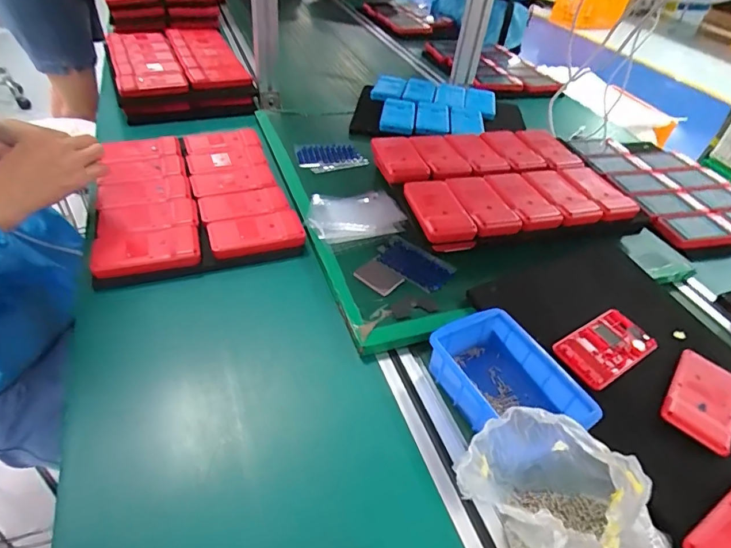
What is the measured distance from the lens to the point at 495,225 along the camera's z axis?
582 millimetres

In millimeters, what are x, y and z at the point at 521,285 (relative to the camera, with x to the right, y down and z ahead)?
(190, 14, 560)

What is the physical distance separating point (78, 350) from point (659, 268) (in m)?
0.874

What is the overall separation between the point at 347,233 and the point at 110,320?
406mm

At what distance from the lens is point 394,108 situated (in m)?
0.891

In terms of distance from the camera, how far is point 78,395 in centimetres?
75.8

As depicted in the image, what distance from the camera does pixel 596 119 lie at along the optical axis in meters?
1.161

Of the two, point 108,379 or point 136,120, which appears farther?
point 136,120

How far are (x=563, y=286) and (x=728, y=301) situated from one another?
0.884ft

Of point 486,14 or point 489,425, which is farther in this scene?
point 486,14

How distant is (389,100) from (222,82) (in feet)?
1.087

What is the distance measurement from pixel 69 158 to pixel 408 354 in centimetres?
43.8

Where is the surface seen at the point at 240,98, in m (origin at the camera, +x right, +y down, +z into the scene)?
(-0.246, -0.346, 0.903)

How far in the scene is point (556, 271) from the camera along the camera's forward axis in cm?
57.1

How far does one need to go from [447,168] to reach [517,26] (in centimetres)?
116.5

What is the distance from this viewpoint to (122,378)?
2.520ft

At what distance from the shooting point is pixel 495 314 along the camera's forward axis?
49.5cm

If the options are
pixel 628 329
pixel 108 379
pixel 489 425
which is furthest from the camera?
pixel 108 379

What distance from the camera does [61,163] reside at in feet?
1.712

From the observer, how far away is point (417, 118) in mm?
882

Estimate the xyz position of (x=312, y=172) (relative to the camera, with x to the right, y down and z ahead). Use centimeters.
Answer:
(-8.6, -16.5, 74.5)

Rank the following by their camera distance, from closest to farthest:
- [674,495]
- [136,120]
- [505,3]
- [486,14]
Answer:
[674,495]
[136,120]
[486,14]
[505,3]

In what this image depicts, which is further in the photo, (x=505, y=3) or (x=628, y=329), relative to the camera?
(x=505, y=3)
